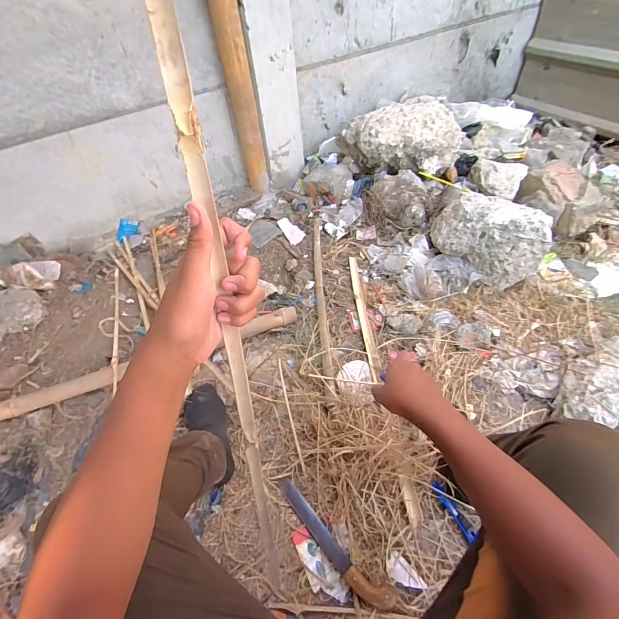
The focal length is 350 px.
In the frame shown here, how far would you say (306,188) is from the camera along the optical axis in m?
1.486

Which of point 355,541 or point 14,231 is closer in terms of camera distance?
point 355,541

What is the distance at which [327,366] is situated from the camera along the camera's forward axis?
959mm

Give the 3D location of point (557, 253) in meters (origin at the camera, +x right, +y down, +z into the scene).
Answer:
(0.856, -0.193, 1.200)

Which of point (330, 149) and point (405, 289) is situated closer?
point (405, 289)

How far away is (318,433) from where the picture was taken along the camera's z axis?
32.94 inches

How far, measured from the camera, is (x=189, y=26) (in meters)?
1.098

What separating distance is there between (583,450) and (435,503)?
1.523 feet

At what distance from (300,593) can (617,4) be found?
7.255ft

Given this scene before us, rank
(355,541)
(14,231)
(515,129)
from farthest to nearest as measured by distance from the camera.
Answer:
(515,129) → (14,231) → (355,541)

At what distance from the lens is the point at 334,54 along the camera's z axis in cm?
136.4

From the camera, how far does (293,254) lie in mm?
1296

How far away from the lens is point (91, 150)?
1.204 m

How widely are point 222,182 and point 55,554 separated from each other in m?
1.455

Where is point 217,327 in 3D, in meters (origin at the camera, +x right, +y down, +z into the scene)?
(-0.089, 0.018, 0.338)

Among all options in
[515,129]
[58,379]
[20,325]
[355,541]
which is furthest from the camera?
[515,129]

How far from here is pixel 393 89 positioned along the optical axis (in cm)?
154.4

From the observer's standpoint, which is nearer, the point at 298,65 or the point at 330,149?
the point at 298,65

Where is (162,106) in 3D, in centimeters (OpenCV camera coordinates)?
(-51.4, -71.3, 121.8)

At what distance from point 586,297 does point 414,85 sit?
1159 mm

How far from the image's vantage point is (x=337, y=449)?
2.645 ft

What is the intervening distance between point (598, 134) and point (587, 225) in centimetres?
73.1

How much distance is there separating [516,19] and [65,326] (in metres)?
2.234
